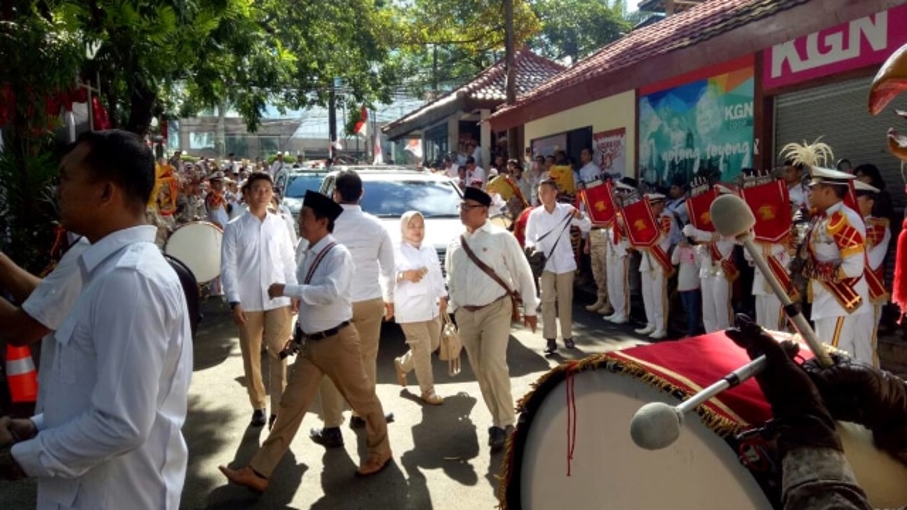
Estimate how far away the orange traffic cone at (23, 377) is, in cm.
375.6
